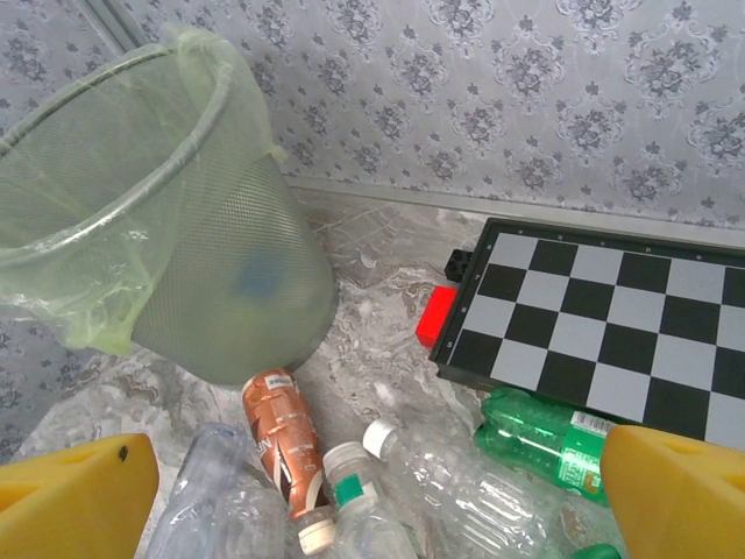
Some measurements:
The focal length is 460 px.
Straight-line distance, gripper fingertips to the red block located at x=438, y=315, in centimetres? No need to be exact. 38 centimetres
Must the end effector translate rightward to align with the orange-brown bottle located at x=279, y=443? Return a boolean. false
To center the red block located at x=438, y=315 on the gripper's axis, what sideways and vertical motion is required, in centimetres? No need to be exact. 7 centimetres to the right; 16 centimetres down
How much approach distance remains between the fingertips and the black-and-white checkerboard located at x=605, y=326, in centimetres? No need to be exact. 27 centimetres
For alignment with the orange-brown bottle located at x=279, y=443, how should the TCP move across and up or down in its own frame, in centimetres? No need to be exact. 9 centimetres to the left; 24 centimetres down
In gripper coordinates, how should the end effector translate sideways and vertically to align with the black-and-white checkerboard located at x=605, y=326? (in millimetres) 201 millimetres to the right; 132 millimetres down
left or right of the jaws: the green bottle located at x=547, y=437 right
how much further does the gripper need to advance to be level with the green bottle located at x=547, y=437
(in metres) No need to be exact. 0.19 metres
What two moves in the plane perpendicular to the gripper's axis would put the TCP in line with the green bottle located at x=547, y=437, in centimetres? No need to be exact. 13 centimetres to the right; 18 centimetres down
